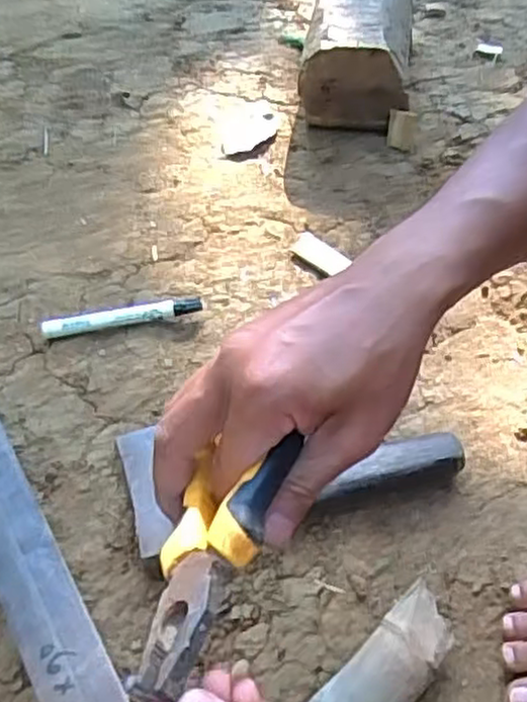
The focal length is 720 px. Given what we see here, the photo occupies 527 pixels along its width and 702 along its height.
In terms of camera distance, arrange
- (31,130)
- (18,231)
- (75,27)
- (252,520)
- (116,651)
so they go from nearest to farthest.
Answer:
1. (252,520)
2. (116,651)
3. (18,231)
4. (31,130)
5. (75,27)

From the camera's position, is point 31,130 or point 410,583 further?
point 31,130

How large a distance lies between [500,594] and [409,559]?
0.223 ft

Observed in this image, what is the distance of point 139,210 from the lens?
810mm

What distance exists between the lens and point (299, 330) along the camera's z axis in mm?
320

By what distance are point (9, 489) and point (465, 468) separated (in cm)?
35.1

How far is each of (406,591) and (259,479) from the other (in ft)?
0.880

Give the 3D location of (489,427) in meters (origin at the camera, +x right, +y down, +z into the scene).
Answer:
(0.199, 0.066, 0.631)

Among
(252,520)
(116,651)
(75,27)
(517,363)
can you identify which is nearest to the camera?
(252,520)

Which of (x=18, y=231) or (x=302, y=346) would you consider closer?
(x=302, y=346)

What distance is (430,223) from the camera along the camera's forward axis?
341mm

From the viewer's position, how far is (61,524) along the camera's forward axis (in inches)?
23.03

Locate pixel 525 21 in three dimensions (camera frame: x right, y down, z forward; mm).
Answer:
(425, -534, 1076)

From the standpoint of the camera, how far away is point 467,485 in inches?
23.17

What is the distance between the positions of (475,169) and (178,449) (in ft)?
0.662

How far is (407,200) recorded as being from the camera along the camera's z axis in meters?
0.796

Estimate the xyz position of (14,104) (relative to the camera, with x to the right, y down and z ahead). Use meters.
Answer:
(-0.321, -0.320, 0.934)

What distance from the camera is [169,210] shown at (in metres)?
0.806

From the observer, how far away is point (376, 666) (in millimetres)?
486

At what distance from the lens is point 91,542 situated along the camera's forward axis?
575mm

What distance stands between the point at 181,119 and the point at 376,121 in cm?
25.0

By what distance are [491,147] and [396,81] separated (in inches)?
19.13
